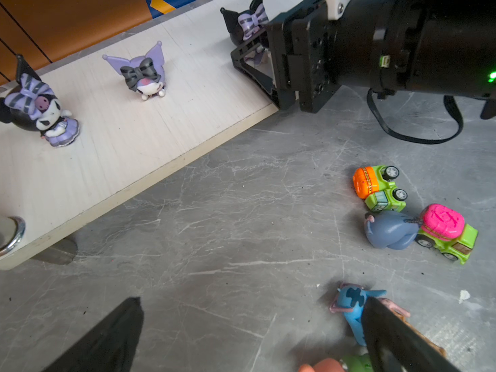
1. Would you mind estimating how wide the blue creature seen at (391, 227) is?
0.032 m
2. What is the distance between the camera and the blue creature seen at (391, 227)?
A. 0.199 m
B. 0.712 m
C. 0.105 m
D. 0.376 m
A
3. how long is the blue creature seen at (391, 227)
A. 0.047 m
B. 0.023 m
A
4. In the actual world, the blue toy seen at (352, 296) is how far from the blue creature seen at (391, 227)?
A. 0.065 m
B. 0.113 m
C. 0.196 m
A
